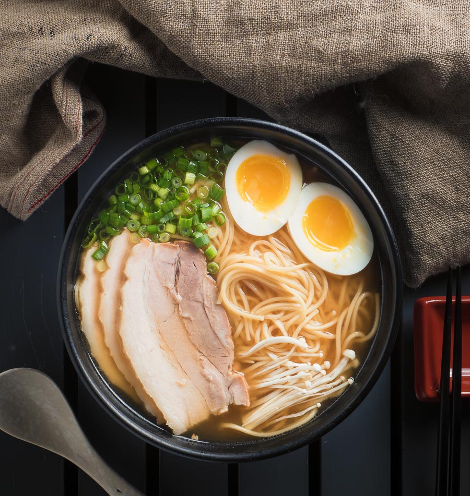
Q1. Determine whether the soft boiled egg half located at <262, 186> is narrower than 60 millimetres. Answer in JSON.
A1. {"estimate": true}

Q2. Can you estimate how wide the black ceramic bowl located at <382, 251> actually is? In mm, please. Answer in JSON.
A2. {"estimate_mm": 198}

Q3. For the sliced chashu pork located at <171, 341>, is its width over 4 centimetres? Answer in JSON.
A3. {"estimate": true}

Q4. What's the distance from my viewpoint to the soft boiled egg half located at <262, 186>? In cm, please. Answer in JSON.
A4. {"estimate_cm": 43.7}

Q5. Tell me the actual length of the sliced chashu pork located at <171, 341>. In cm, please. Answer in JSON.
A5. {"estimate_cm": 11.0}

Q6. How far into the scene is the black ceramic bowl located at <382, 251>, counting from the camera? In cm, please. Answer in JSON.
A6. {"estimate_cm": 42.9}

